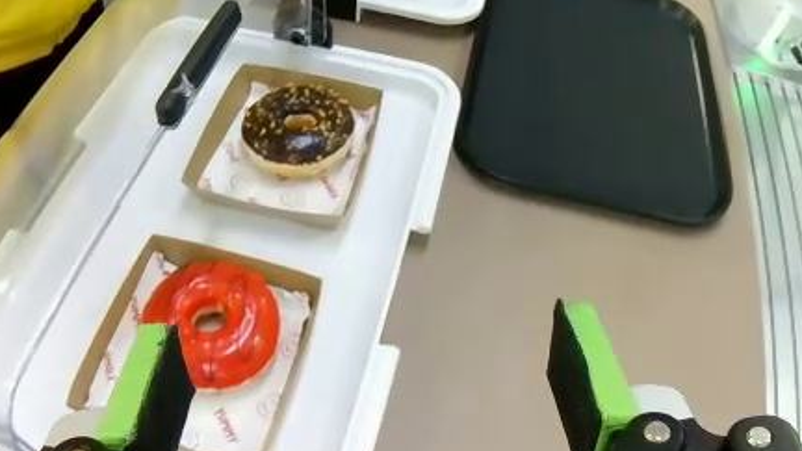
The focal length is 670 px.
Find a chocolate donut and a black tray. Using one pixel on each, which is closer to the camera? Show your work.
Chocolate donut: pixel (297, 130), depth ~ 54.1 cm
Black tray: pixel (589, 90), depth ~ 62.8 cm
Depths: 54.1 < 62.8
Closer to the camera: chocolate donut
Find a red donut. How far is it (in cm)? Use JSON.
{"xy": [227, 357], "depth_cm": 40.8}
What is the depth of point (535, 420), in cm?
41.9
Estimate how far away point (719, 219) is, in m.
0.524
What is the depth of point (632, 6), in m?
0.722
